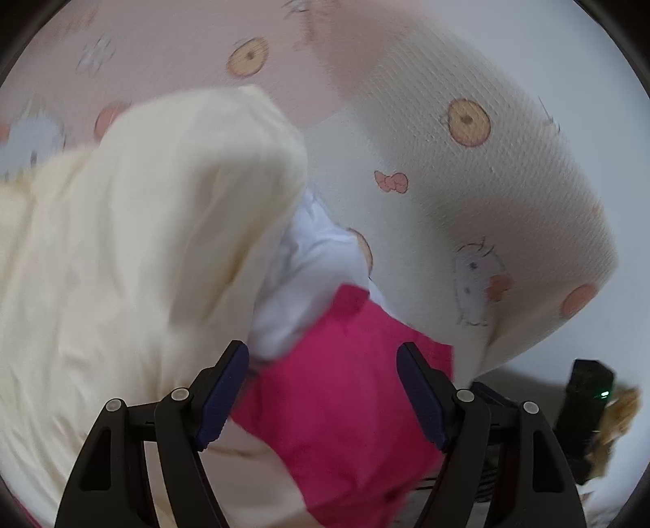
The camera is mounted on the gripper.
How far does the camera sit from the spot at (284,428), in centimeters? 12
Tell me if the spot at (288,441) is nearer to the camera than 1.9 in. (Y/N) N
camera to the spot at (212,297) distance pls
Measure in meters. 0.13
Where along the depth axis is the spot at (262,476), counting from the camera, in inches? 4
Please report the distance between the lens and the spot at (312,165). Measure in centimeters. 25
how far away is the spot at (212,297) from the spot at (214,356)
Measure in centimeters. 3
